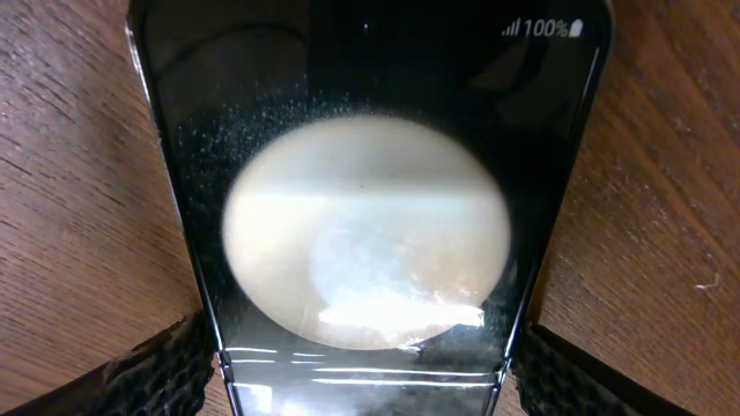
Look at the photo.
Looking through the camera, the surface at (x=223, y=171) is about 6.9 cm away.
Comparing the surface at (x=416, y=346) and the surface at (x=412, y=140), the smaller distance from the camera belongs to the surface at (x=412, y=140).
Of the surface at (x=278, y=369) and the surface at (x=337, y=101), the one farther from the camera is the surface at (x=278, y=369).
From the lens, the surface at (x=195, y=254) is about 7.9 cm away.
The distance from the camera to the surface at (x=183, y=119) comes out to 6.5 cm.
